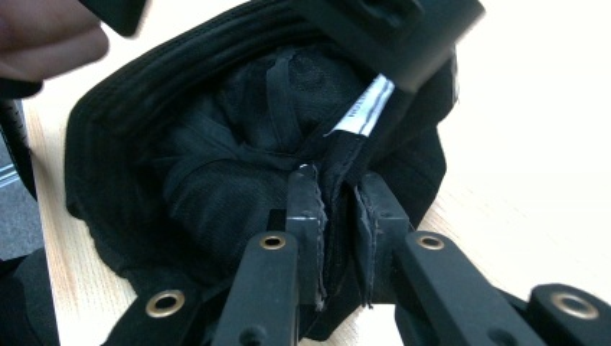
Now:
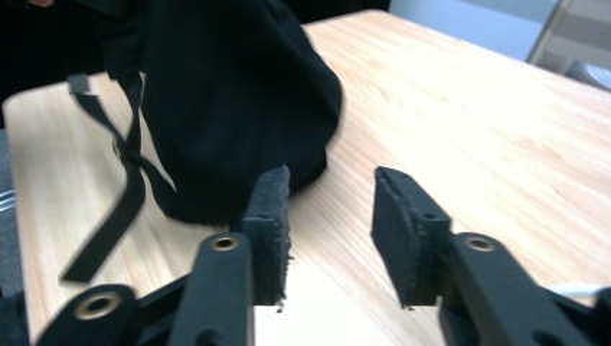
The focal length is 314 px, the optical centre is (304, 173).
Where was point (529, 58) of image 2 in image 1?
out of view
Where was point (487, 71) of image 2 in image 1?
out of view
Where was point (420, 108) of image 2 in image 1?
[503, 23]
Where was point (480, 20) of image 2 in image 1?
out of view
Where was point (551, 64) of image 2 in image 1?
out of view
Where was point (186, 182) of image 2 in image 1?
moved
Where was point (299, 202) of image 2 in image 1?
hidden
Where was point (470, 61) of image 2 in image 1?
out of view
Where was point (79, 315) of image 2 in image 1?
on the gripper
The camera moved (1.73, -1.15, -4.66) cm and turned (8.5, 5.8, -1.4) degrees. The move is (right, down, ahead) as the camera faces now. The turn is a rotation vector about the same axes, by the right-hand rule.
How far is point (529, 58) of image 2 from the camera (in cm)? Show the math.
In image 1: out of view, so can't triangulate
Depth by eye ≈ 119.9 cm
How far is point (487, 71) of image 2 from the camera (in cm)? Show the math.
In image 1: out of view, so can't triangulate
Depth by eye ≈ 41.6 cm
